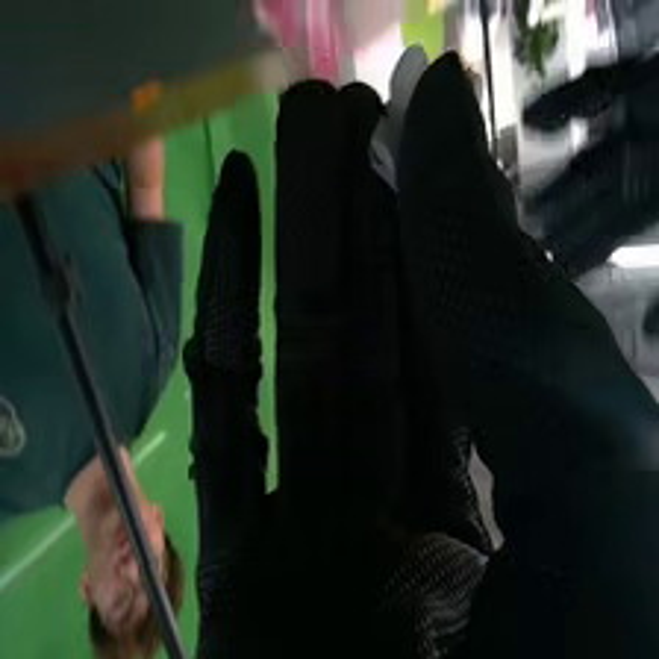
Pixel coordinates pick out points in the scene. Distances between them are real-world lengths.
| pixel (36, 601) to pixel (7, 330) straight line | 73.0 cm |
| measured depth of pixel (130, 492) | 40.8 cm |
| pixel (51, 195) depth | 62.3 cm |
| pixel (130, 333) distance to camera | 74.7 cm |
| closest between pixel (172, 413) and pixel (7, 330) | pixel (7, 330) |
| pixel (36, 601) camera depth | 103.1 cm |
